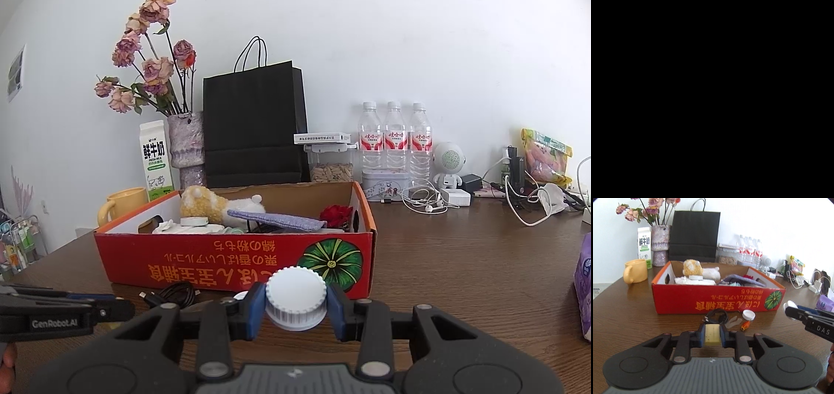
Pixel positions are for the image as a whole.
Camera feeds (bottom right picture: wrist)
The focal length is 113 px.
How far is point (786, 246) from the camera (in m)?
0.67
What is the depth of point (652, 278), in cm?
40.2
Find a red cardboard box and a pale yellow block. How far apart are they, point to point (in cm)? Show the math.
Red cardboard box: pixel (698, 300), depth ~ 22.2 cm
Pale yellow block: pixel (712, 334), depth ~ 12.7 cm
Offset across the image ~ 4.7 cm
Depth offset = 22.2 - 12.7 = 9.5 cm
Distance = sqrt(offset across the image**2 + depth offset**2) = sqrt(4.7**2 + 9.5**2) = 10.6 cm
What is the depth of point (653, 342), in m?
0.08
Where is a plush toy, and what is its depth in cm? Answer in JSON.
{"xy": [693, 268], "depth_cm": 31.3}
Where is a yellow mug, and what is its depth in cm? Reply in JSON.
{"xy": [636, 271], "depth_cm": 33.4}
